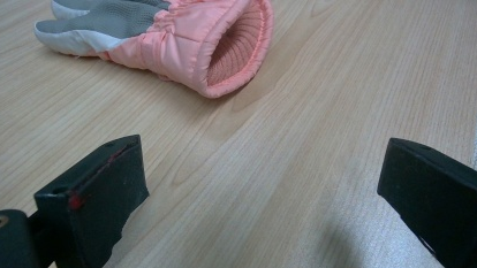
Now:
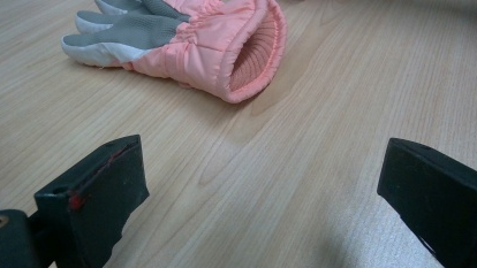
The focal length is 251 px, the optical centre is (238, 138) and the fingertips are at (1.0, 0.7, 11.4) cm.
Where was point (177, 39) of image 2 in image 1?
[154, 27]
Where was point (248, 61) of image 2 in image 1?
[229, 53]
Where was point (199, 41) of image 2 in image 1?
[177, 31]
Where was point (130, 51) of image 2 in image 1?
[106, 39]
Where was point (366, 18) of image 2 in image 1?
[359, 11]
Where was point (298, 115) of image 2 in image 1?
[282, 112]
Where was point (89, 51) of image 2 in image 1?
[63, 38]
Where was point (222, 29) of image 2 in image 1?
[201, 18]
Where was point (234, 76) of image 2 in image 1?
[213, 69]
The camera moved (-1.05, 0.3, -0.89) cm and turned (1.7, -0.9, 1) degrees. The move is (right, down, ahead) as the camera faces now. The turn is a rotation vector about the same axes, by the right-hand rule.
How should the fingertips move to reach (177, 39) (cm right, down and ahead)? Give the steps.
Same point in image 1: (154, 27)
Lens distortion: small
Without the rotation = (154, 27) rotated by (-1.7, 0.9, -1) degrees = (158, 38)
Shift in x = 158 - 177 = -19 px
Pixels from centre = 158 - 238 = -80 px
Depth = (focal length * move right - pixels from centre * move ahead) / shift = (251 * (-1.05) - (-80) * (-0.89)) / (-19) = (-263.55 - 71.2) / (-19) = -334.75 / (-19) = 17.6 cm
Right of the camera = (x - centre x) * depth / focal length = (177 - 238) * 17.6 / 251 = -4.3 cm
Down from the camera = (y - centre y) * depth / focal length = (39 - 138) * 17.6 / 251 = -6.9 cm
Offset = (right, down, depth) - fingertips = (-4.3, -6.9, 17.6) - (1.0, 0.7, 11.4) = (-5.3, -7.6, 6.2) cm
Would closing now pinch that exact spot? no
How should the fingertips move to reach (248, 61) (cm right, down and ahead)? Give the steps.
Same point in image 1: (229, 53)
Lens distortion: small
Without the rotation = (229, 53) rotated by (-1.7, 0.9, -1) degrees = (232, 61)
Shift in x = 232 - 248 = -16 px
Pixels from centre = 232 - 238 = -6 px
Depth = (focal length * move right - pixels from centre * move ahead) / shift = (251 * (-1.05) - (-6) * (-0.89)) / (-16) = (-263.55 - 5.34) / (-16) = -268.89 / (-16) = 16.8 cm
Right of the camera = (x - centre x) * depth / focal length = (248 - 238) * 16.8 / 251 = 0.7 cm
Down from the camera = (y - centre y) * depth / focal length = (61 - 138) * 16.8 / 251 = -5.2 cm
Offset = (right, down, depth) - fingertips = (0.7, -5.2, 16.8) - (1.0, 0.7, 11.4) = (-0.3, -5.9, 5.4) cm
Would closing now pinch that exact spot? no
